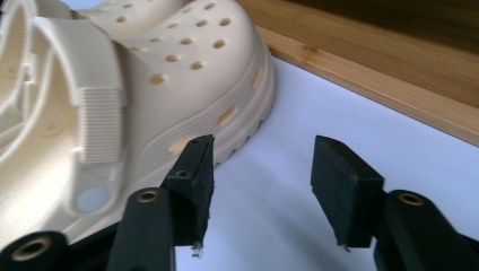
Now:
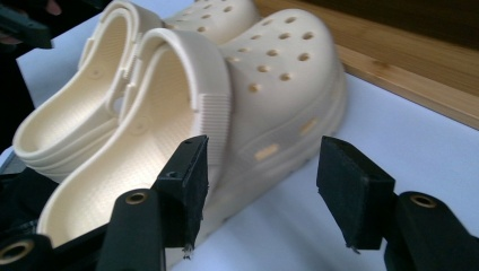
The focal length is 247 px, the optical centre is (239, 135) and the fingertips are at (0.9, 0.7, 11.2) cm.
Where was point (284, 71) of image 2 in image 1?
[196, 60]
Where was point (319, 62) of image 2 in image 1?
[235, 49]
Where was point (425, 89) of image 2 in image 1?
[348, 72]
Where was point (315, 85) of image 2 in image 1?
[229, 72]
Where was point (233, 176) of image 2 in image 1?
[145, 172]
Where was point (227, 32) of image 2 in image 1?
[149, 21]
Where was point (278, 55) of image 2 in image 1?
[192, 43]
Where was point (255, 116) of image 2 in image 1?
[161, 108]
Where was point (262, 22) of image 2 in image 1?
[183, 9]
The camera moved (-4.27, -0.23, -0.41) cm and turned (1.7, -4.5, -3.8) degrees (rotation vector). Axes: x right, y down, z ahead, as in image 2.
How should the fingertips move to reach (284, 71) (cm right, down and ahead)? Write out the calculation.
Same point in image 1: (196, 60)
Lens distortion: small
Corrected for the turn = (196, 60) rotated by (-1.7, 4.5, 3.8) degrees = (221, 67)
Shift in x = 221 - 284 = -63 px
Pixels from centre = 221 - 239 = -18 px
Depth = (focal length × move right - pixels from centre × move ahead) / shift = (247 × (-4.27) - (-18) × (-0.41)) / (-63) = (-1054.69 - 7.38) / (-63) = -1062.07 / (-63) = 16.9 cm
Right of the camera = (x - centre x) × depth / focal length = (284 - 239) × 16.9 / 247 = 3.1 cm
Down from the camera = (y - centre y) × depth / focal length = (71 - 135) × 16.9 / 247 = -4.4 cm
From the fingertips = (right, down, depth) - fingertips = (3.1, -4.4, 16.9) - (0.9, 0.7, 11.2) = (2.2, -5.1, 5.7) cm
Would the fingertips close on that exact spot? no
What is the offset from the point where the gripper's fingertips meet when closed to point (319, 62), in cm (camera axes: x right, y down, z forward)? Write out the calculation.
Same point in image 1: (235, 49)
Lens distortion: small
Corrected for the turn = (235, 49) rotated by (-1.7, 4.5, 3.8) degrees = (260, 57)
Shift in x = 260 - 319 = -59 px
Pixels from centre = 260 - 239 = 21 px
Depth = (focal length × move right - pixels from centre × move ahead) / shift = (247 × (-4.27) - 21 × (-0.41)) / (-59) = (-1054.69 - (-8.61)) / (-59) = -1046.08 / (-59) = 17.7 cm
Right of the camera = (x - centre x) × depth / focal length = (319 - 239) × 17.7 / 247 = 5.7 cm
Down from the camera = (y - centre y) × depth / focal length = (62 - 135) × 17.7 / 247 = -5.2 cm
From the fingertips = (right, down, depth) - fingertips = (5.7, -5.2, 17.7) - (0.9, 0.7, 11.2) = (4.8, -5.9, 6.5) cm
Would the fingertips close on that exact spot? no
